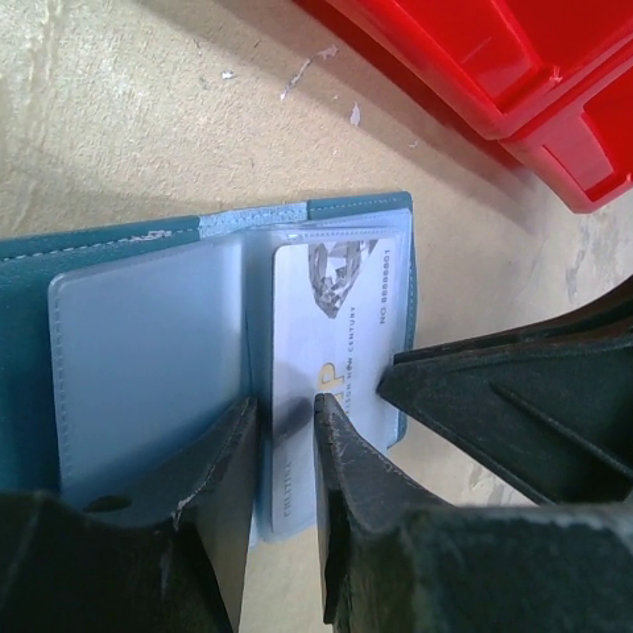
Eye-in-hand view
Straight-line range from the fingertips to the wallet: 0.078 m.
